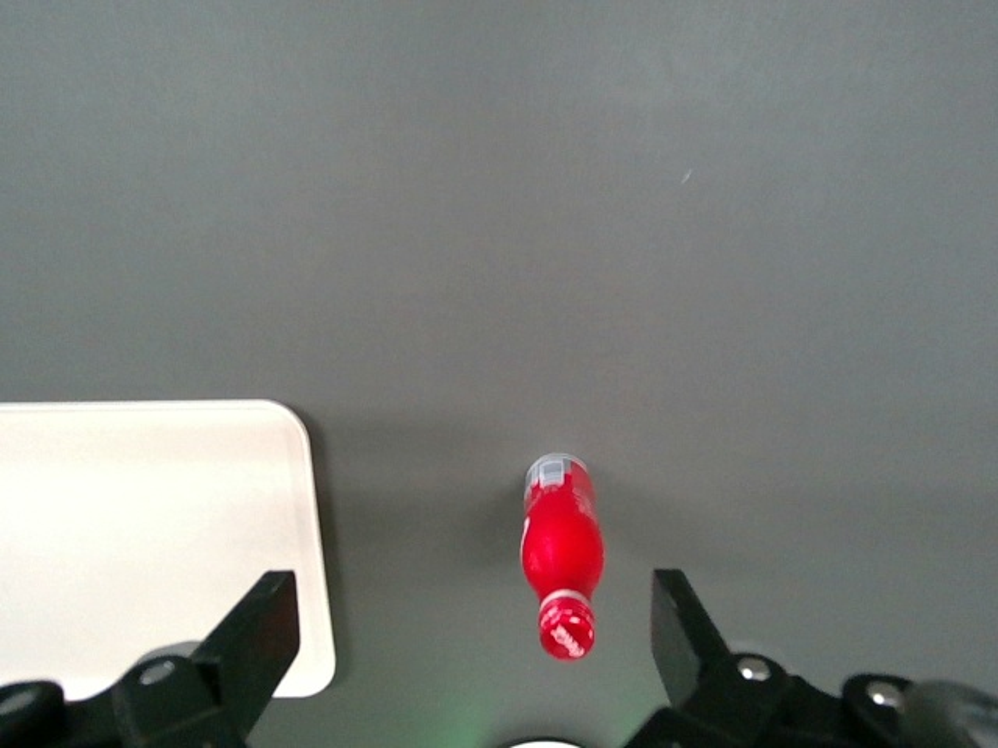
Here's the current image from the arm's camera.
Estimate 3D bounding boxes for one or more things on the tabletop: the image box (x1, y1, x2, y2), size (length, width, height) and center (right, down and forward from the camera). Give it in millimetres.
red bottle: [521, 453, 603, 659]; [47, 44, 180]; [40, 96, 381] mm

